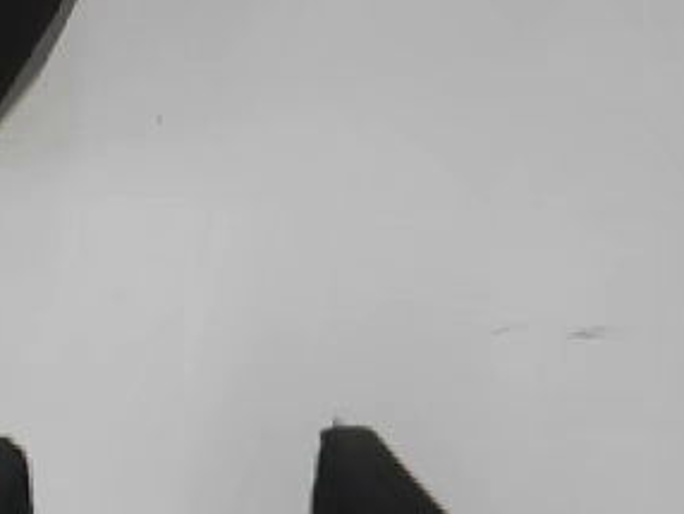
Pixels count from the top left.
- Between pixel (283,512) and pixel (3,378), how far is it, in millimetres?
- roughly 101 millimetres
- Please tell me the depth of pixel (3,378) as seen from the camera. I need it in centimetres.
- The camera is 37.3 centimetres from pixel (3,378).
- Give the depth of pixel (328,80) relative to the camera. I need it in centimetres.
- 46.4 centimetres from the camera.
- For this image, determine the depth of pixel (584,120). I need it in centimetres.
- 46.8 centimetres or so.
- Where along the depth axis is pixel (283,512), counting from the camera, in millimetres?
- Its depth is about 362 millimetres.
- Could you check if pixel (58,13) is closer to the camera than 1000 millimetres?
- Yes.
